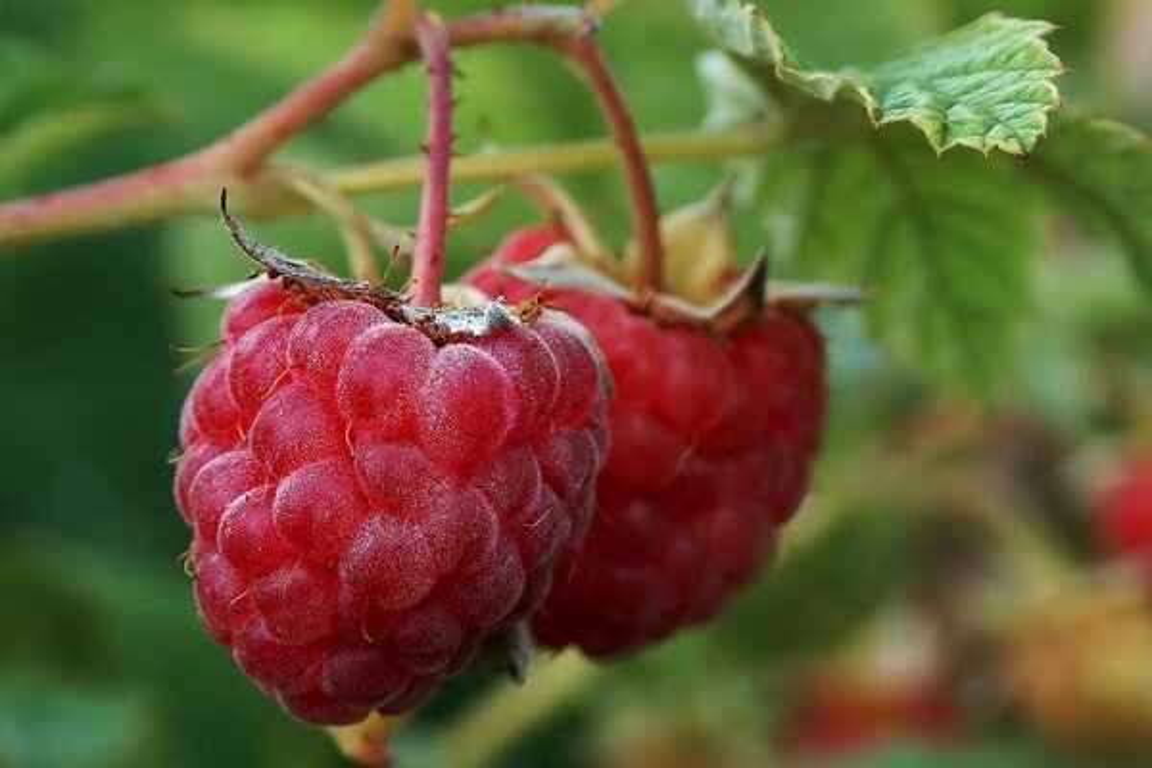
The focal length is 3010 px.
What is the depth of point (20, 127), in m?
0.165
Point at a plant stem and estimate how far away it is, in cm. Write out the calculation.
Pixel: (436, 164)
Opposite edges: (429, 306), (436, 18)
Span in pixels = sqrt((436 - 429)^2 + (306 - 18)^2) = 288 px
True span: about 1.3 cm
Distance = focal length * true span / span in pixels = 3010 * 1.3 / 288 = 13.6 cm
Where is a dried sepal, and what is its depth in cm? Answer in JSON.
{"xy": [692, 248], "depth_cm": 15.0}
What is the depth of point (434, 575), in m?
0.125
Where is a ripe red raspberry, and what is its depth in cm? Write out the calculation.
Pixel: (379, 494)
Opposite edges: (206, 624), (582, 344)
Span in pixels = sqrt((582 - 206)^2 + (624 - 344)^2) = 469 px
True span: about 2.0 cm
Distance = focal length * true span / span in pixels = 3010 * 2.0 / 469 = 12.8 cm
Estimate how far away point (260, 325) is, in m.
0.129
